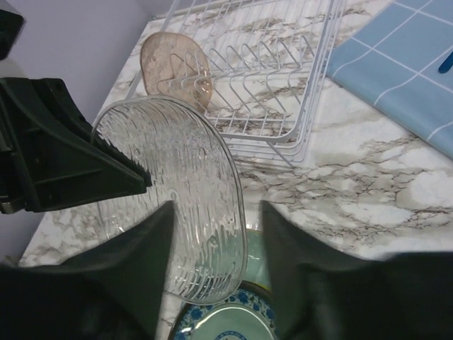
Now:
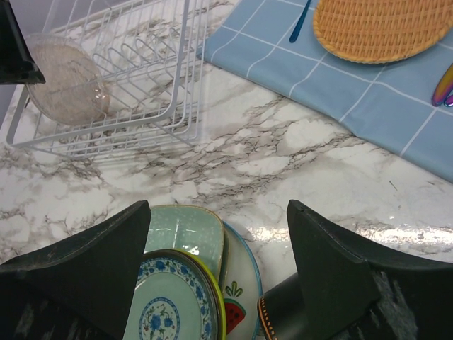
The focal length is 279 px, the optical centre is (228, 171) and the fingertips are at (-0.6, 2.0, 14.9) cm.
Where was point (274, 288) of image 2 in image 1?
out of view
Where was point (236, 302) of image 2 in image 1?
out of view
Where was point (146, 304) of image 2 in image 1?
[216, 336]
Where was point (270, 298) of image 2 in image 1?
out of view
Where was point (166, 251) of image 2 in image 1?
[254, 287]
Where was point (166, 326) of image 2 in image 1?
out of view
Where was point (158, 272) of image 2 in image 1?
[239, 303]
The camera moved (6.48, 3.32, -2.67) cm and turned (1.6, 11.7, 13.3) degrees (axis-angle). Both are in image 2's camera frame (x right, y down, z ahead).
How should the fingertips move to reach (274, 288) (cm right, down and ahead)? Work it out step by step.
Match in image 1: out of view, so can't triangulate
Depth by eye ≈ 27.0 cm
Right of the camera = (x - centre x) · depth / focal length = (274 - 228) · 27.0 / 279 = 4.5 cm
Down from the camera = (y - centre y) · depth / focal length = (288 - 171) · 27.0 / 279 = 11.3 cm
Offset = (right, down, depth) - fingertips = (4.5, 11.3, 27.0) - (-0.6, 2.0, 14.9) = (5.1, 9.3, 12.1) cm
Would the fingertips close on that exact spot? no
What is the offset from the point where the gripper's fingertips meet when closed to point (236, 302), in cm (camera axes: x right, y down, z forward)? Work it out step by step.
Match in image 1: out of view, so can't triangulate
Depth by eye ≈ 32.0 cm
Right of the camera = (x - centre x) · depth / focal length = (236 - 228) · 32.0 / 279 = 0.9 cm
Down from the camera = (y - centre y) · depth / focal length = (302 - 171) · 32.0 / 279 = 15.0 cm
Offset = (right, down, depth) - fingertips = (0.9, 15.0, 32.0) - (-0.6, 2.0, 14.9) = (1.5, 13.0, 17.1) cm
Would the fingertips close on that exact spot? no
